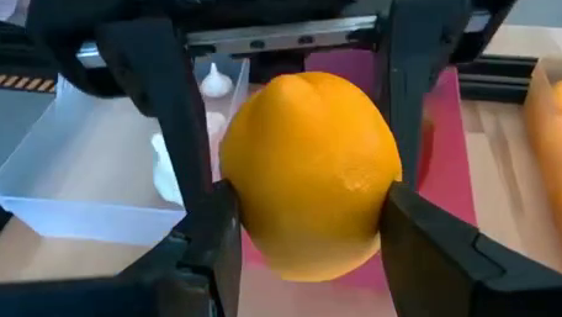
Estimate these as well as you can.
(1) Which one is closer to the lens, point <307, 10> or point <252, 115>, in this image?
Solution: Point <252, 115>
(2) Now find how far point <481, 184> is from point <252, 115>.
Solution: Approx. 37.1 centimeters
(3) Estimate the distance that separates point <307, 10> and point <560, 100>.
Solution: Approx. 38.3 centimeters
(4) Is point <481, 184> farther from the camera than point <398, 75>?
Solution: Yes
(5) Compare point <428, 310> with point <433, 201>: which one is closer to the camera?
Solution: Point <428, 310>
